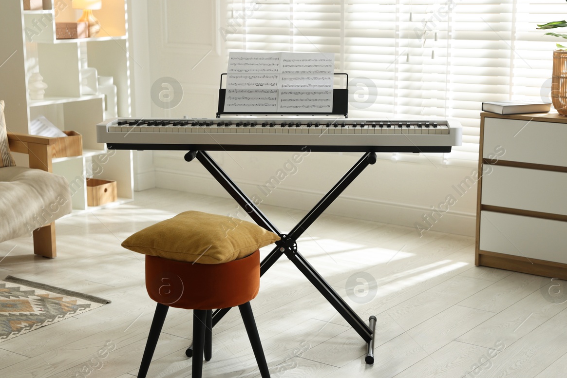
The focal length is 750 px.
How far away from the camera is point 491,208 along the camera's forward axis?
3.77 m

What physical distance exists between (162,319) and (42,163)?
179 cm

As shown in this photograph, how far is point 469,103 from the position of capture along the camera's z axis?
4271 mm

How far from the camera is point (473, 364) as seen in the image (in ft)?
8.81

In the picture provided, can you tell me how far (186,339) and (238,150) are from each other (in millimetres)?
784

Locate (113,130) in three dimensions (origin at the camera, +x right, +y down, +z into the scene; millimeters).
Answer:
(-615, -210, 2693)

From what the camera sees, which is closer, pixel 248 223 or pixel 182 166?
pixel 248 223

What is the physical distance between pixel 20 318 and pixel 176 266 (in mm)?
1142

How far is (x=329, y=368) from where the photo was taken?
104 inches

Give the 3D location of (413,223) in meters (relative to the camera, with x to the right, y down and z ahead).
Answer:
(0.78, 0.21, 4.56)

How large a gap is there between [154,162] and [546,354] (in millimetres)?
3497

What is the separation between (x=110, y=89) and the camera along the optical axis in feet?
16.4

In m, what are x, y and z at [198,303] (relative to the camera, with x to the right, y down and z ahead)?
(-0.26, 0.35, 2.30)

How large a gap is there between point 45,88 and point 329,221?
198cm

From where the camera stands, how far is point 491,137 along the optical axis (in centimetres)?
370

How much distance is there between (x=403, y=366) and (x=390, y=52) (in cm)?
232

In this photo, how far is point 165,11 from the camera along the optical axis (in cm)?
527

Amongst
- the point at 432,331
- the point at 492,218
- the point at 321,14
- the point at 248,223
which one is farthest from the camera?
the point at 321,14

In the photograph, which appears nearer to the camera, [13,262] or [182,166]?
[13,262]

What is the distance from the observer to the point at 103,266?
377cm

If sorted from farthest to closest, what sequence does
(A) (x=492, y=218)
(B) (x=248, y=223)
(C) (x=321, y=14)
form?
(C) (x=321, y=14)
(A) (x=492, y=218)
(B) (x=248, y=223)

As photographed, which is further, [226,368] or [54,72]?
[54,72]

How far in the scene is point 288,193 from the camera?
5.00m
